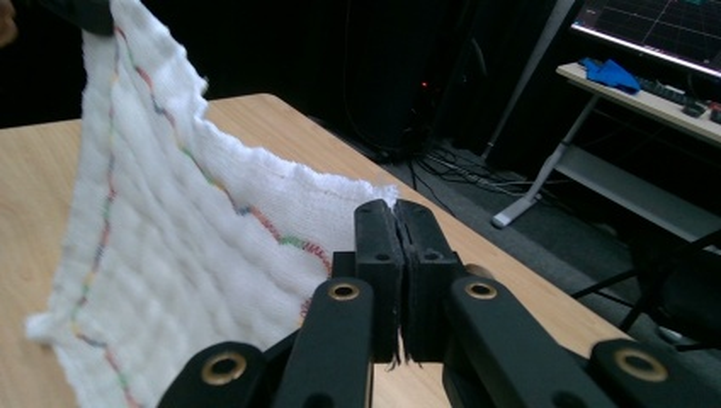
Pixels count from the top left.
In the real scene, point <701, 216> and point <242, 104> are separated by 203 cm, point to point.
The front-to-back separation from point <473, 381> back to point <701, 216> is 159 cm.
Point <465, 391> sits 7 cm from the camera.
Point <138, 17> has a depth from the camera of 19 cm.
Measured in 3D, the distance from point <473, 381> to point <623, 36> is 213 cm.
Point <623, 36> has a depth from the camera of 166 cm.
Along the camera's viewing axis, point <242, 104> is 69 cm out.
